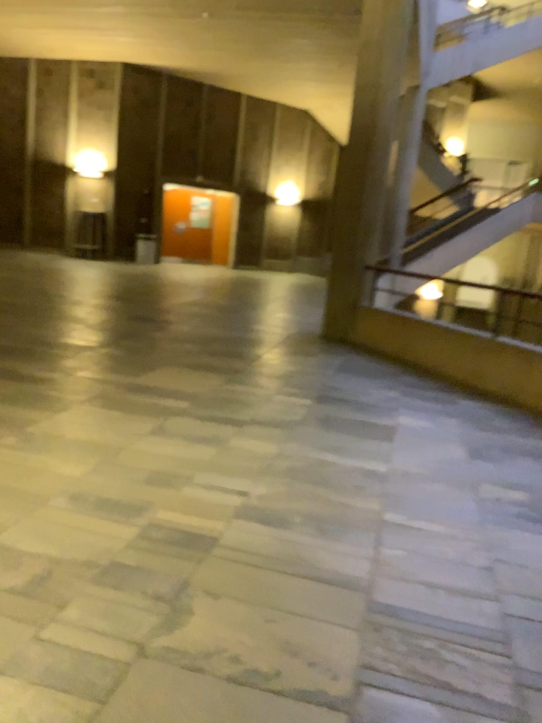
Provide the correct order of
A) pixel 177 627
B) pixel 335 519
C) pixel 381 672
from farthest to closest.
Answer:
pixel 335 519
pixel 177 627
pixel 381 672

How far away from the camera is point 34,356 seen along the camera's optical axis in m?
4.78

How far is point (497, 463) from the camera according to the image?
11.3ft

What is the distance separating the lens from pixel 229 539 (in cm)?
232

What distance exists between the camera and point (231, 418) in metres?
3.74

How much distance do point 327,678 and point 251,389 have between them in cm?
282

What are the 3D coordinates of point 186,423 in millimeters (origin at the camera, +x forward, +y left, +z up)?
(3572, 492, -412)

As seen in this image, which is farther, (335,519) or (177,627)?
(335,519)

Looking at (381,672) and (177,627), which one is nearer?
(381,672)

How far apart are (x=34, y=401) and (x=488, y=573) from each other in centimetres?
277

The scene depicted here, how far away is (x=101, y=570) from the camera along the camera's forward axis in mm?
2043

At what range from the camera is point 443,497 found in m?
2.89

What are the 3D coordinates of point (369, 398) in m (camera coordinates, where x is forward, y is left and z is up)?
(4.47, -0.74, -0.33)

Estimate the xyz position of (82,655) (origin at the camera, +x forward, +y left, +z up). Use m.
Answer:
(1.65, 0.51, -0.82)

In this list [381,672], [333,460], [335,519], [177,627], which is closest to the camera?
[381,672]

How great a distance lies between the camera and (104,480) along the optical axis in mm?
2736

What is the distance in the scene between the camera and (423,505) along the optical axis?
2777 mm

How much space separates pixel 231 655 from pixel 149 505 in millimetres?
949

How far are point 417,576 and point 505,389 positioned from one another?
10.4 feet

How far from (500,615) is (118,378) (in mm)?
3082

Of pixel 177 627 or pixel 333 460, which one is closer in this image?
pixel 177 627

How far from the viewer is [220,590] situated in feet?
6.53

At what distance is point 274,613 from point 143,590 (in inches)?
16.7
